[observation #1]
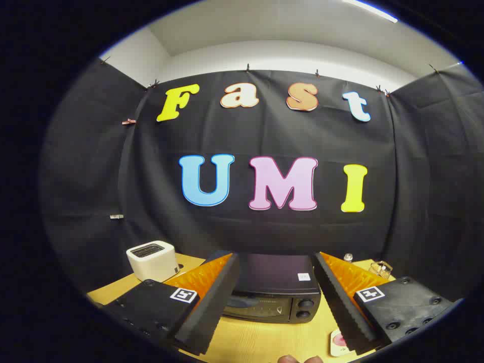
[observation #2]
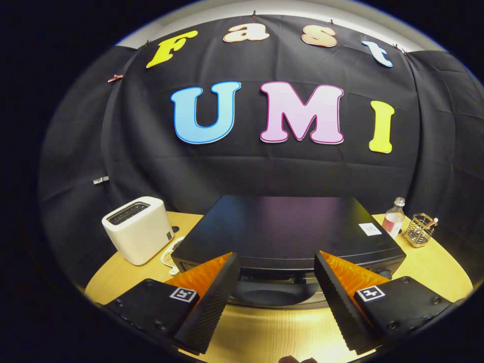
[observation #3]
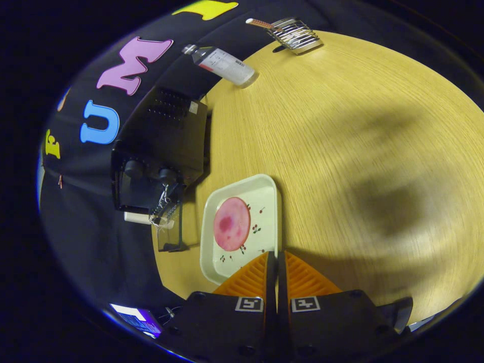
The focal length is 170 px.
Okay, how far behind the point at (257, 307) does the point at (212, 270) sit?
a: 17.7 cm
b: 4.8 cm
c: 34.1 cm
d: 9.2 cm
a
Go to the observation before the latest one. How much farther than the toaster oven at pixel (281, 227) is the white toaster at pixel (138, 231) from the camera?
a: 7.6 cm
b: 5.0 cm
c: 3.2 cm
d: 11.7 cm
d
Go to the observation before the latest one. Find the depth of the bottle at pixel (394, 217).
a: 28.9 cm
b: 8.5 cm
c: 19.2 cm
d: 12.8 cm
a
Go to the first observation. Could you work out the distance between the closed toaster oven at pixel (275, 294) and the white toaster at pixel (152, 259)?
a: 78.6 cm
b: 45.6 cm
b
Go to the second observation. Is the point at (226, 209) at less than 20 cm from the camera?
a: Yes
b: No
b
